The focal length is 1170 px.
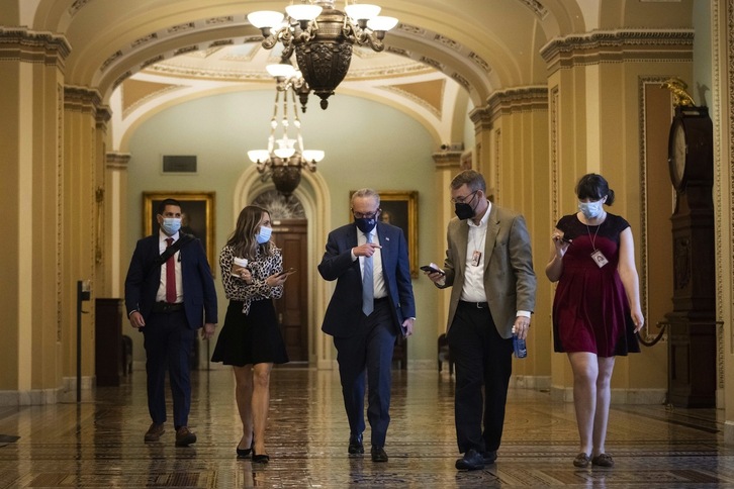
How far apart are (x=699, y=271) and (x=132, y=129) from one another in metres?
12.4

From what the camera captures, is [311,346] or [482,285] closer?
[482,285]

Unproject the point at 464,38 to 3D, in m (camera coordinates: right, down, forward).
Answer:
(1.24, -2.61, 14.88)

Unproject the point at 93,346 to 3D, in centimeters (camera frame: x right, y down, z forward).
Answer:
(-345, 128, 1479)

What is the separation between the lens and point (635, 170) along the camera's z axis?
1137 cm

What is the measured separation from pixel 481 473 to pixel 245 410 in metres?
1.48

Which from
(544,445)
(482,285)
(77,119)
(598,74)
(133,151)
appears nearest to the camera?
(482,285)

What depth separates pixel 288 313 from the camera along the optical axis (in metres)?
21.8

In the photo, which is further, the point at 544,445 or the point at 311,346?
the point at 311,346

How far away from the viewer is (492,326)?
6133 millimetres

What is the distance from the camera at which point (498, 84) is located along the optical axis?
15.2 m

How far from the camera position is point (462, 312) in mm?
6191

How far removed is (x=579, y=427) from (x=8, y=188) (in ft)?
23.1

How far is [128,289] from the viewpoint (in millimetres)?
7520

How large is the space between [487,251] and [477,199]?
11.1 inches

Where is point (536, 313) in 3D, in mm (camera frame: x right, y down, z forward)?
(2033, 832, 14062)

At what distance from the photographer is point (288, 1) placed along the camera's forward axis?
14.2 m

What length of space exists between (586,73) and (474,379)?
6.21 meters

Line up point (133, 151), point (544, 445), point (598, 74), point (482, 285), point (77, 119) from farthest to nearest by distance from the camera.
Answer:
1. point (133, 151)
2. point (77, 119)
3. point (598, 74)
4. point (544, 445)
5. point (482, 285)

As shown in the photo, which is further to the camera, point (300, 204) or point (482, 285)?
point (300, 204)

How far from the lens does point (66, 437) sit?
8.16 m

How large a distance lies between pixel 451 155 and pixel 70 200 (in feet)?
28.2

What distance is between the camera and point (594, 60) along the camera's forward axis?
1155 centimetres
